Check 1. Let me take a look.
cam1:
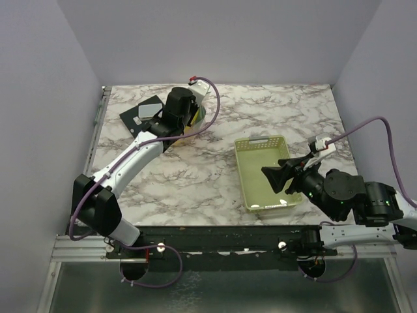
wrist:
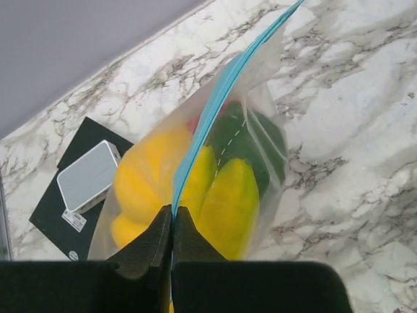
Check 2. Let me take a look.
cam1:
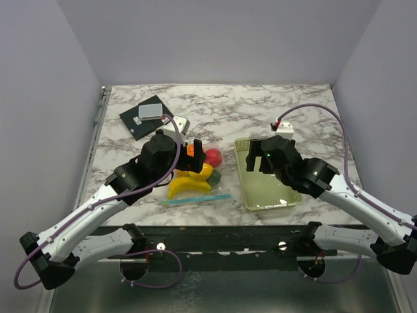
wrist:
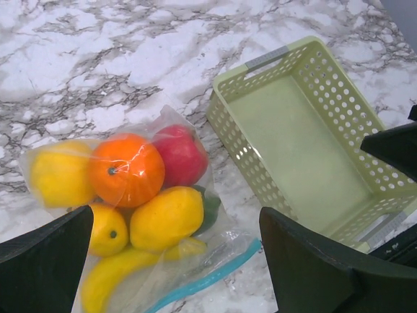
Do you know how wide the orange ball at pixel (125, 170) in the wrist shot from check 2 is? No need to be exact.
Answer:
3 in
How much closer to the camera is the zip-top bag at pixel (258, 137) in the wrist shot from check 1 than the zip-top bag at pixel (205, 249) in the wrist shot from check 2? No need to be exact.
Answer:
8 in
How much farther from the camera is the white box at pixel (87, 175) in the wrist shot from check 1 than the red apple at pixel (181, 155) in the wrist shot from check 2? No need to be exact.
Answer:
4 in
